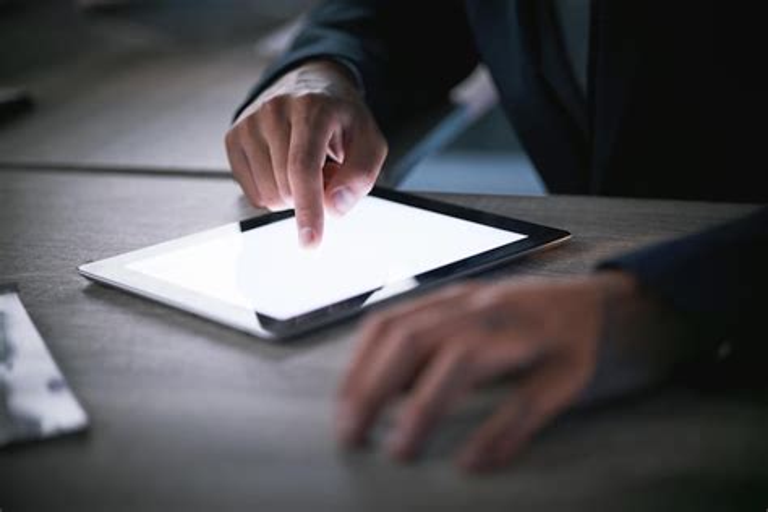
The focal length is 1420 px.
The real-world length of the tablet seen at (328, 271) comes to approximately 260 mm.
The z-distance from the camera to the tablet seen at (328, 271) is 745 mm.
